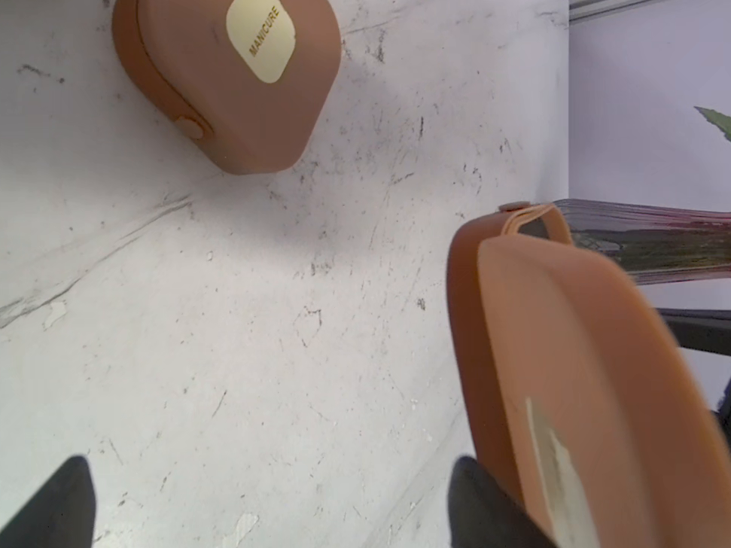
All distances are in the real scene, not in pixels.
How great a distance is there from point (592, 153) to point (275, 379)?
2.238ft

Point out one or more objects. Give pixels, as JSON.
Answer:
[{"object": "lid", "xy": [584, 379]}]

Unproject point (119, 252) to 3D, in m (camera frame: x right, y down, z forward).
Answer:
(-0.103, -0.008, 0.199)

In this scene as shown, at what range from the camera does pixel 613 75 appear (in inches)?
31.17

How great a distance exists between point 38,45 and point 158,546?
20.0 cm

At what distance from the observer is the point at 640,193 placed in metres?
0.779

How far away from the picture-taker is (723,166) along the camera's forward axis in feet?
2.429

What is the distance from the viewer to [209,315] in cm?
24.0

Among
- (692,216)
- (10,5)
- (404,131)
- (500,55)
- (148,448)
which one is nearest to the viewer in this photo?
(10,5)

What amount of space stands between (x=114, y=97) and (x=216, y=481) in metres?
0.173

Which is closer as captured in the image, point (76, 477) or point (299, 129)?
point (76, 477)

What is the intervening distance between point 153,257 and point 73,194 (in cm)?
4.3

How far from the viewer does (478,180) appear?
0.506 m

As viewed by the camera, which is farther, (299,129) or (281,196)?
(281,196)

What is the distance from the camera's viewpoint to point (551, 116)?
0.702m

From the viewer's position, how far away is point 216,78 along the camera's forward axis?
0.202 meters

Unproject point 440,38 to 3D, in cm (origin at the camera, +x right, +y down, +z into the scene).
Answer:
(6.3, -19.3, 43.7)

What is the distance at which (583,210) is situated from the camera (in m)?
0.642
